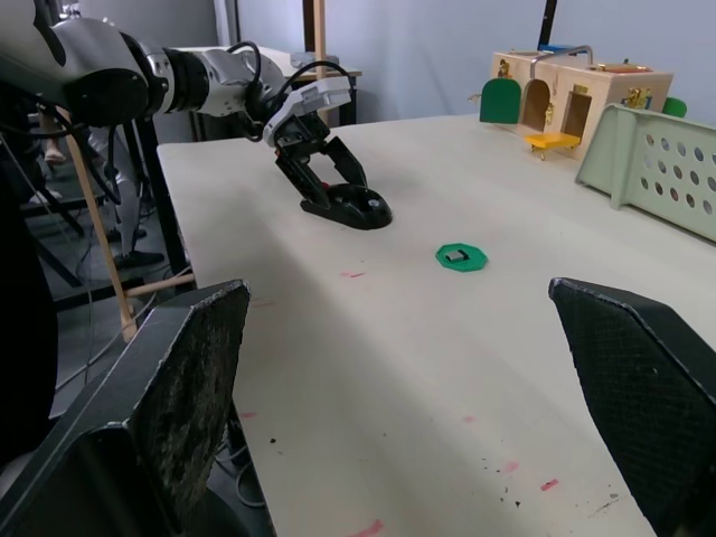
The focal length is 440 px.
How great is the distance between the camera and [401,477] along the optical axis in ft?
0.743

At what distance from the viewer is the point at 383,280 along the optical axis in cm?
39.0

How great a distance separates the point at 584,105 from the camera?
649 mm

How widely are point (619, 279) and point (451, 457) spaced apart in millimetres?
257

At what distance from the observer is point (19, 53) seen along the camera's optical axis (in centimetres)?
30.5

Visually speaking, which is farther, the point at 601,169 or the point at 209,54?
the point at 601,169

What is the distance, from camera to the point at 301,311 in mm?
352

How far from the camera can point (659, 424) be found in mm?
66

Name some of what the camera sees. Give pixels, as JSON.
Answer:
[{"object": "dark metal-frame stand", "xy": [158, 196]}]

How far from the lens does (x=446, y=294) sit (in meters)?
0.371

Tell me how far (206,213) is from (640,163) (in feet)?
1.636

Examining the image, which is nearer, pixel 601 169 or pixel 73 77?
pixel 73 77

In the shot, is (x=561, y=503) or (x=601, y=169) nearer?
(x=561, y=503)

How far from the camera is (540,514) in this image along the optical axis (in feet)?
0.691

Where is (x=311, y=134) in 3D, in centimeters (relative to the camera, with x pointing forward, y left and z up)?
(49.8, 5.2, 14.8)

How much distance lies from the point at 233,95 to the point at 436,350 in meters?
0.358

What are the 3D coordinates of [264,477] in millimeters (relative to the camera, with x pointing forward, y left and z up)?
(228, 49, -113)

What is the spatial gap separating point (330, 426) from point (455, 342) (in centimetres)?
11.3
